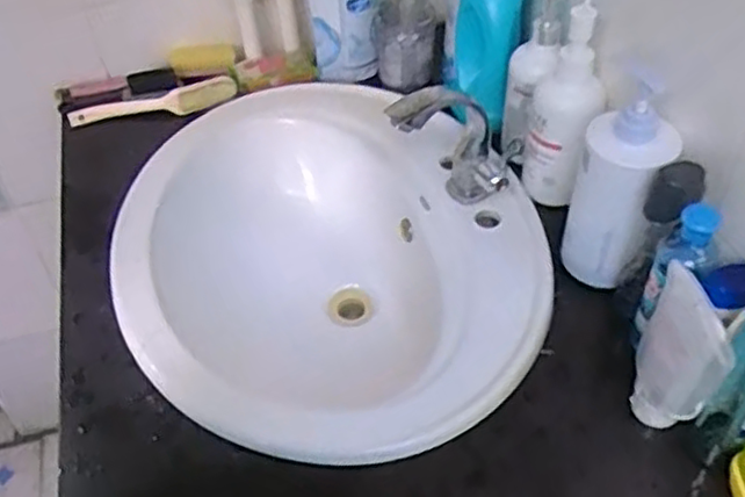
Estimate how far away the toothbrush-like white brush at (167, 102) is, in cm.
99.8
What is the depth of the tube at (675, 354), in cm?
60.4
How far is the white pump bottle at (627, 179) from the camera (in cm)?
70.4
